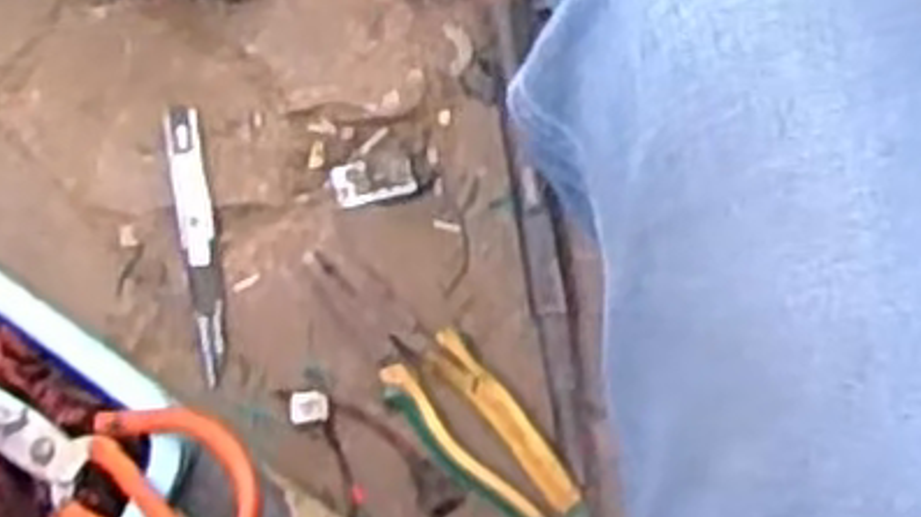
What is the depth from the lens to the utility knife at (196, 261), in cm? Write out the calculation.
Opposite edges: (176, 105), (221, 384)
Actual size parallel to the image plane ≈ 16.0 cm
Apparent size = √((221 − 176)² + (384 − 105)²) = 283 px
Focal length ≈ 1550 px
Distance from the camera = focal length × actual size ÷ apparent size = 1550 × 16.0 ÷ 283 = 87.6 cm
